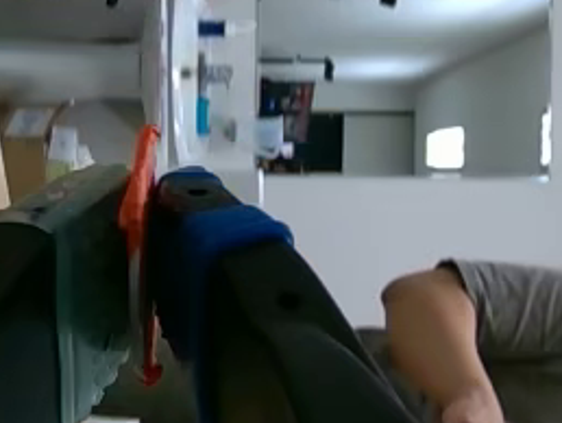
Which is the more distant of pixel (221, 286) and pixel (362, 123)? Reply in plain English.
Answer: That's pixel (362, 123).
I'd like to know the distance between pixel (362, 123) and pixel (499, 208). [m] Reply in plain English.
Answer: The distance is about 0.50 m.
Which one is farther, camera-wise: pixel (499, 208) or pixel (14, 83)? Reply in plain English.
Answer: Farther: pixel (499, 208)
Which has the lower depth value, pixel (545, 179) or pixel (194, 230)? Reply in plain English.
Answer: Pixel (194, 230) is the nearer one.
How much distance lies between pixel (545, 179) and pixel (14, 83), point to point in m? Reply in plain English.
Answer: They're about 1.61 m apart.
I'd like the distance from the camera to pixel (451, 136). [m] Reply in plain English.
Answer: 2.78 m.
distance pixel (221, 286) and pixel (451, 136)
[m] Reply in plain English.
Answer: Around 2.74 m.
